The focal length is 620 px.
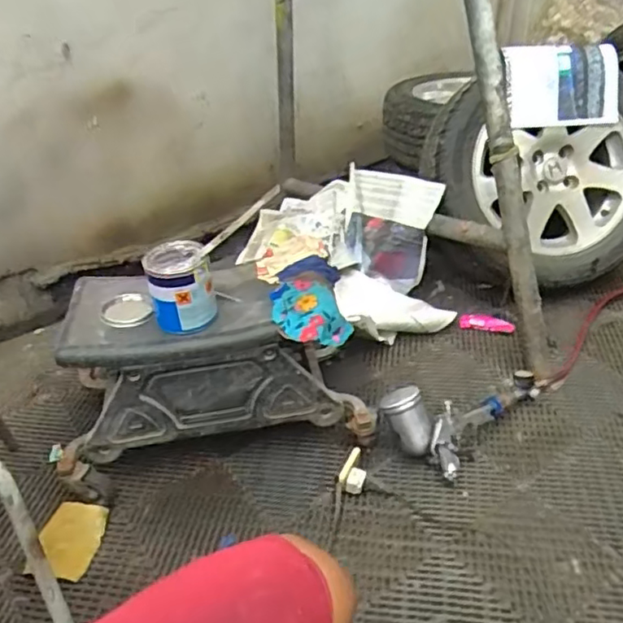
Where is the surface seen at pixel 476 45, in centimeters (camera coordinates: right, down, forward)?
(30.2, -48.7, 112.8)

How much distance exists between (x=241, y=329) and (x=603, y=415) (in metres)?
0.748

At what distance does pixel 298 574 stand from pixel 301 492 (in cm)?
57.4

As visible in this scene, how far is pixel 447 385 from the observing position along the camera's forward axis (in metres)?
1.332

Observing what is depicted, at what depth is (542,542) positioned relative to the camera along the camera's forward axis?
3.299 ft

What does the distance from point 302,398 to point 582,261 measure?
2.655 feet

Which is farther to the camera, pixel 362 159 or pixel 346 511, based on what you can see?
pixel 362 159

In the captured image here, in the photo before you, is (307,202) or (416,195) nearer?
(416,195)

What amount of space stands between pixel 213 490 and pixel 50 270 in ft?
3.033

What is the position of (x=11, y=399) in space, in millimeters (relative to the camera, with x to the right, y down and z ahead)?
(-656, 193, 1346)

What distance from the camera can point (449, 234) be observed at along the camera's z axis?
1.374 m

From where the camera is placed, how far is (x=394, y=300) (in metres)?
1.479

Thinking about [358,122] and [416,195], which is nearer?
[416,195]

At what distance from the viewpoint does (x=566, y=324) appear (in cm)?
144.3

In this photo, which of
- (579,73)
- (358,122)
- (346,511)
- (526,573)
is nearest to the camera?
(526,573)

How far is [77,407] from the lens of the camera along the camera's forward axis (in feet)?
4.327

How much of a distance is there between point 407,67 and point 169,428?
4.817 ft

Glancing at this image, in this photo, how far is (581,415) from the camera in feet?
4.033

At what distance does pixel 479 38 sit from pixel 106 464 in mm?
1044

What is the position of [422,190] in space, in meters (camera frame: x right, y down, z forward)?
(0.258, -0.281, 1.431)

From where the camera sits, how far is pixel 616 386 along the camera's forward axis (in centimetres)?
128.8

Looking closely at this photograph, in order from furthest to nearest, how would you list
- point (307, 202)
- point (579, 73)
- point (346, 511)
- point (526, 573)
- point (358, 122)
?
1. point (358, 122)
2. point (307, 202)
3. point (579, 73)
4. point (346, 511)
5. point (526, 573)

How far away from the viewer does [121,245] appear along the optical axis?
185.4cm
